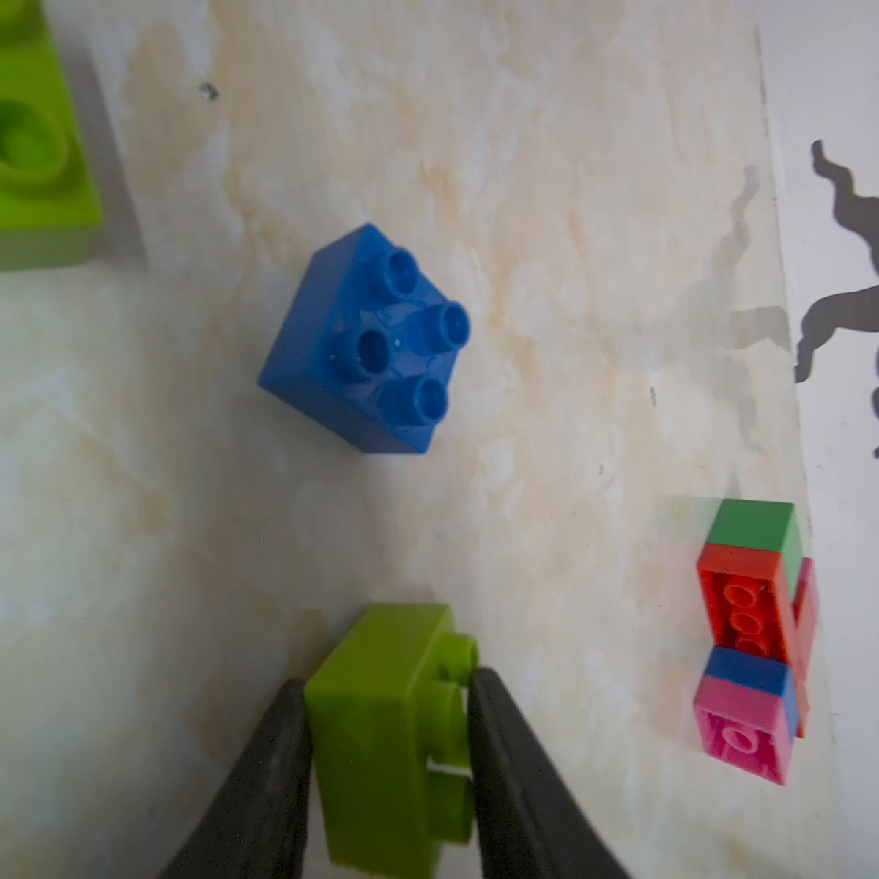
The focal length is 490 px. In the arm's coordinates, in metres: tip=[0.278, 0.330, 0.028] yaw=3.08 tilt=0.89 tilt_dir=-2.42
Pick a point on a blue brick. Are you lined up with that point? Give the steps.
Blue brick: pixel (366, 343)
Going straight down, the gripper lands at: (392, 703)
Offset right in the picture ≈ -0.012 m
Offset up in the picture ≈ 0.063 m
Picture right, in the arm's axes = (cos(yaw), sin(yaw)) = (cos(3.08), sin(3.08)) = (-0.998, 0.062)
Picture up, in the arm's axes = (-sin(yaw), cos(yaw)) = (-0.062, -0.998)
Move = offset right × picture right + offset up × picture up = -0.012 × (-0.998, 0.062) + 0.063 × (-0.062, -0.998) = (0.008, -0.064) m
Target = tip + move = (0.278, 0.330) + (0.008, -0.064) = (0.286, 0.266) m
Length of the move = √(0.008² + (-0.064)²) = 0.064 m
Lined up (within 0.02 m)? 0.064 ≥ 0.02, so no
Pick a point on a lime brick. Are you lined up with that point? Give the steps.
Lime brick: pixel (388, 724)
Going straight down, the gripper lands at: (392, 703)
Offset right in the picture ≈ -0.010 m
Offset up in the picture ≈ 0.003 m
Picture right, in the arm's axes = (cos(yaw), sin(yaw)) = (cos(3.08), sin(3.08)) = (-0.998, 0.062)
Picture up, in the arm's axes = (-sin(yaw), cos(yaw)) = (-0.062, -0.998)
Move = offset right × picture right + offset up × picture up = -0.010 × (-0.998, 0.062) + 0.003 × (-0.062, -0.998) = (0.010, -0.004) m
Target = tip + move = (0.278, 0.330) + (0.010, -0.004) = (0.288, 0.326) m
Length of the move = √(0.010² + (-0.004)²) = 0.011 m
Lined up (within 0.02 m)? 0.011 < 0.02, so yes
